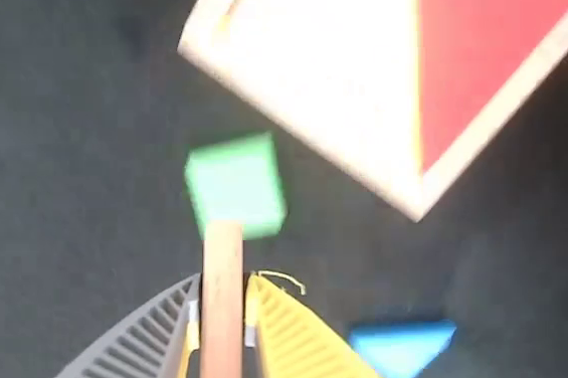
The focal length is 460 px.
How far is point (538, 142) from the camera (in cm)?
18.0
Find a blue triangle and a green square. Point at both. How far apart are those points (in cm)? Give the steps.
Blue triangle: at (399, 350), depth: about 22.0 cm
Green square: at (231, 176), depth: about 19.2 cm
Gap across the image: about 11.4 cm
Depth gap = 22.0 - 19.2 = 2.8 cm
Straight-line distance = sqrt(gap across the image^2 + depth gap^2) = sqrt(11.4^2 + 2.8^2) = 11.7 cm
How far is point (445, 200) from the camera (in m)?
0.193
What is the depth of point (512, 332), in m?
0.215
